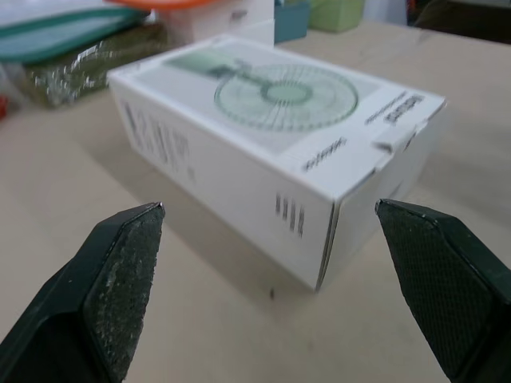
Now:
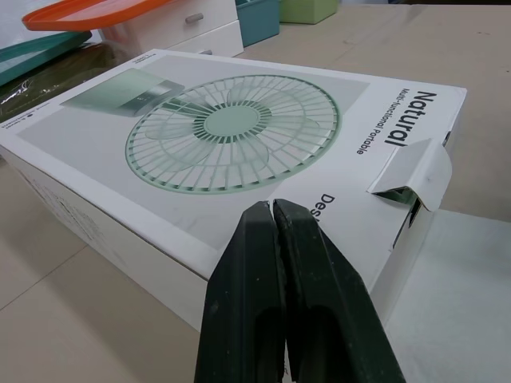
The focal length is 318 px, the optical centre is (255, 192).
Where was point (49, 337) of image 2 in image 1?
hidden
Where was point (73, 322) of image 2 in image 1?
hidden
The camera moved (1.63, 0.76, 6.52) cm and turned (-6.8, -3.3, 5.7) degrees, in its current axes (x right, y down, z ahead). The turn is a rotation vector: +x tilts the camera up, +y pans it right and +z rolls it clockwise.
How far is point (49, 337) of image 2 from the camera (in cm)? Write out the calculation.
In image 1: hidden, so can't triangulate
Estimated depth ≈ 16.4 cm
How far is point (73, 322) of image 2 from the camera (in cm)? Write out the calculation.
In image 1: hidden, so can't triangulate
Estimated depth ≈ 17.0 cm
